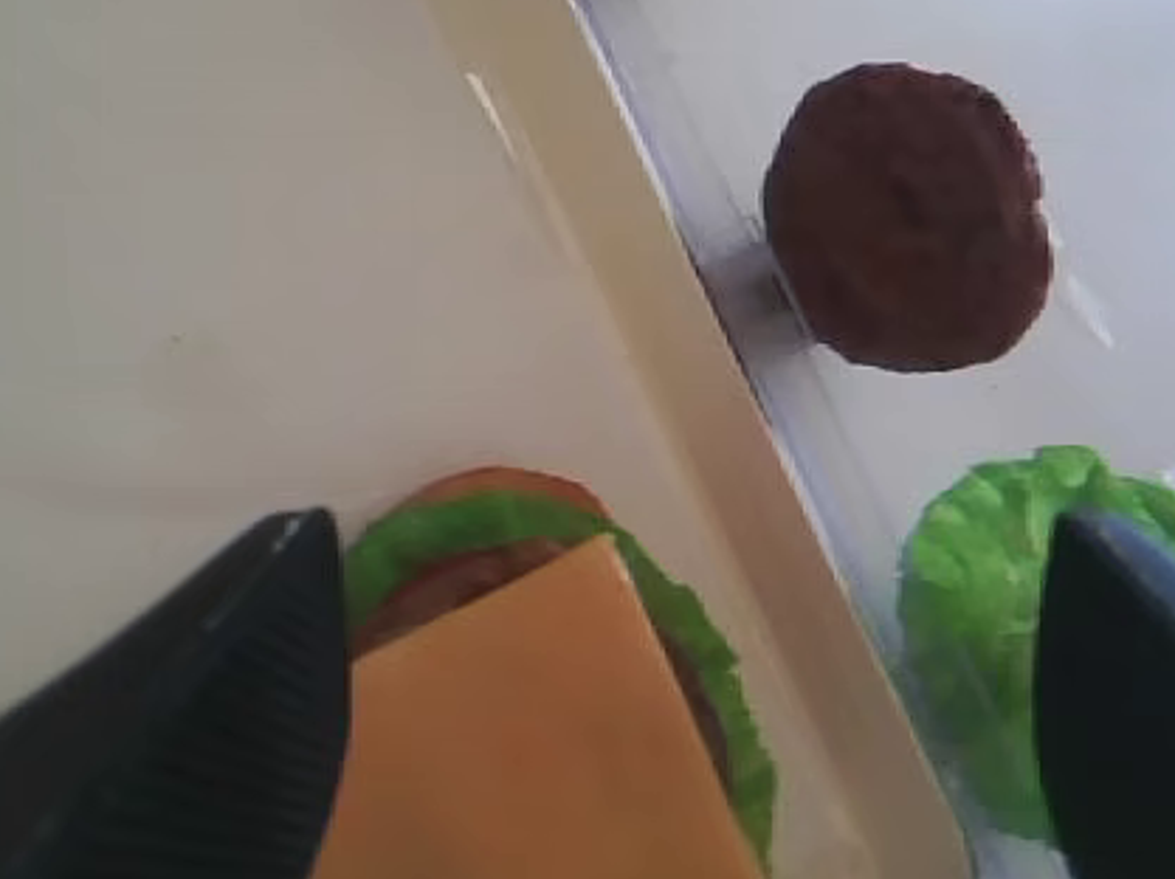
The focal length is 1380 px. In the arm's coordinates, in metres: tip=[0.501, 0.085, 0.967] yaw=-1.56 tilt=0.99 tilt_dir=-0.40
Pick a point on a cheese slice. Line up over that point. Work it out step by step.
Cheese slice: pixel (533, 829)
Going straight down, the gripper lands at: (157, 815)
Error right in the picture ≈ 0.056 m
Error up in the picture ≈ -0.005 m
Picture right, in the arm's axes = (cos(yaw), sin(yaw)) = (cos(-1.56), sin(-1.56)) = (0.011, -1.000)
Picture up, in the arm's axes = (-sin(yaw), cos(yaw)) = (1.000, 0.011)
Move = error right × picture right + error up × picture up = 0.056 × (0.011, -1.000) + (-0.005) × (1.000, 0.011) = (-0.004, -0.056) m
Target = tip + move = (0.501, 0.085) + (-0.004, -0.056) = (0.497, 0.029) m
Distance to move = √((-0.004)² + (-0.056)²) = 0.056 m
Lined up before the move (within 0.02 m)? 0.056 ≥ 0.02, so no
